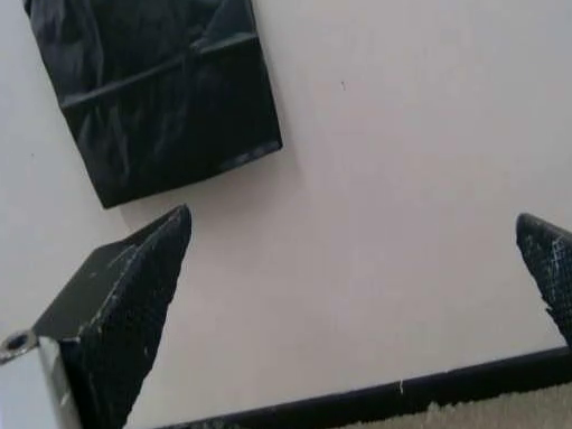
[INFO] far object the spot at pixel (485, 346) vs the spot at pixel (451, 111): the spot at pixel (485, 346)
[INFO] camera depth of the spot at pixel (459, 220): 52.1cm
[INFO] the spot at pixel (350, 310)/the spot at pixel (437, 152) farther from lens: the spot at pixel (350, 310)
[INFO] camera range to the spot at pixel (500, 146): 47.9cm
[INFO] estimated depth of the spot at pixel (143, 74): 48.5cm
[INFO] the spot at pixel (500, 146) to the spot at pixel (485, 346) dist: 25.8cm
